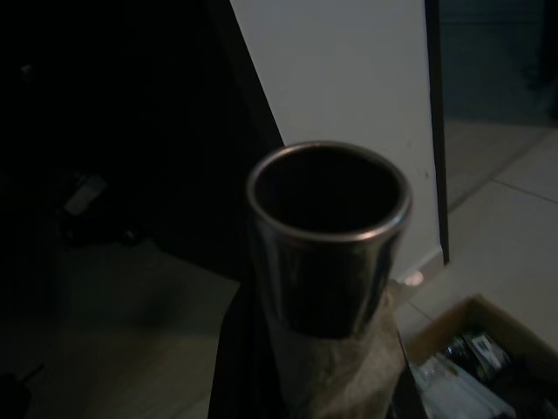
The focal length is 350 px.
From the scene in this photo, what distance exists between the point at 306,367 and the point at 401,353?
0.021 m

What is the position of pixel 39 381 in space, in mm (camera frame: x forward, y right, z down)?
(875, -613, 421)

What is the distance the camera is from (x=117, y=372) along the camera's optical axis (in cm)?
82.2

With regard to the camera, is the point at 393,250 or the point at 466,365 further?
the point at 466,365

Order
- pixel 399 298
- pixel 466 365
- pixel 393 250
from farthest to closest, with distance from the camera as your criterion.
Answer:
pixel 399 298, pixel 466 365, pixel 393 250

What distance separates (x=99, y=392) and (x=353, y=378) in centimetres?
93.6

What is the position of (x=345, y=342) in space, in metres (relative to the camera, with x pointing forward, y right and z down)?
(0.064, 0.012, 0.023)

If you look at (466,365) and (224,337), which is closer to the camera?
(224,337)

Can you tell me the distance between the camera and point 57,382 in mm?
852

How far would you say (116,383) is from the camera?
804 millimetres

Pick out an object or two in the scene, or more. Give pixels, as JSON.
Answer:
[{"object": "metal pole", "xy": [327, 236]}]

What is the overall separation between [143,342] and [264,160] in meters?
0.917

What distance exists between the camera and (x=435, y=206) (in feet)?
2.243

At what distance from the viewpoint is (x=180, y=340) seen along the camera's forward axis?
0.824 metres

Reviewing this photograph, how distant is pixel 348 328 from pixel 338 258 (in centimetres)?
1.6

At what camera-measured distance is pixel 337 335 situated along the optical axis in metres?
0.063

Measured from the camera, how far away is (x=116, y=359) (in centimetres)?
84.8

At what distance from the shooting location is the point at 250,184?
0.207 ft
